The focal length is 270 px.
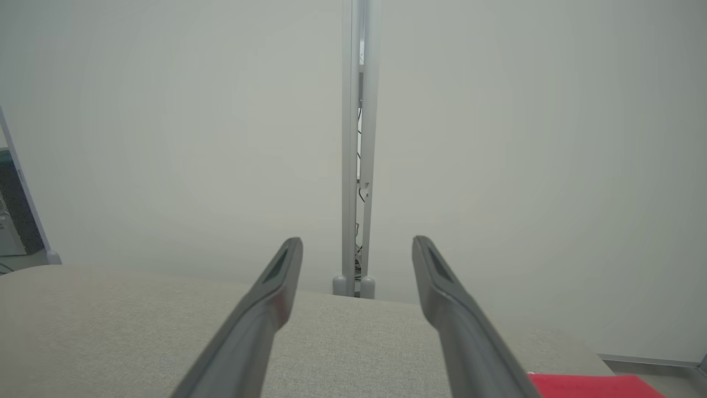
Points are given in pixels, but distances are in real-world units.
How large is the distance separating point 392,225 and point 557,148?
38.5 centimetres

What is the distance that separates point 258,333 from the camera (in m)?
0.071

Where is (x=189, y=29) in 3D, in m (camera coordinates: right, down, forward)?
(-0.361, -0.422, 0.587)

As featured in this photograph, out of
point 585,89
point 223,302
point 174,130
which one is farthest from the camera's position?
point 174,130

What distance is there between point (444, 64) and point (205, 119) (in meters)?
0.555

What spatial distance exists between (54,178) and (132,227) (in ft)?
0.889

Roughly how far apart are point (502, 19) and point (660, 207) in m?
0.526

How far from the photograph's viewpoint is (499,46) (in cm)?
52.1

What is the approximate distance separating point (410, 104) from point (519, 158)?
260 millimetres

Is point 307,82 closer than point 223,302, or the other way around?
point 223,302

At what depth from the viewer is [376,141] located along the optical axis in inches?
24.34

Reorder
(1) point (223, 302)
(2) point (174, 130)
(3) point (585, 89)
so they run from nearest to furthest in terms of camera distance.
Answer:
(1) point (223, 302) < (3) point (585, 89) < (2) point (174, 130)

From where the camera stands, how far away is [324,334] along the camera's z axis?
359mm

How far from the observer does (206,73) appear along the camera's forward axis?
614mm

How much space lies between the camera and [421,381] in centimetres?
29.3

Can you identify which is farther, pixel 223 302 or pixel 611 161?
pixel 611 161

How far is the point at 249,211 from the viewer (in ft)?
2.329

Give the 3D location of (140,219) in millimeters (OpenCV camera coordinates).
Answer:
(-602, -5, 761)

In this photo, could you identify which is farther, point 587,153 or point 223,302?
point 587,153

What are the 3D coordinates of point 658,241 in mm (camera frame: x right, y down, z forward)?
(687, 46, 583)

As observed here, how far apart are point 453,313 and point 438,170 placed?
1.911 feet

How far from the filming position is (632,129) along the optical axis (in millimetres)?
526

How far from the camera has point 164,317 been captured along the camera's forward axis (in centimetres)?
38.3
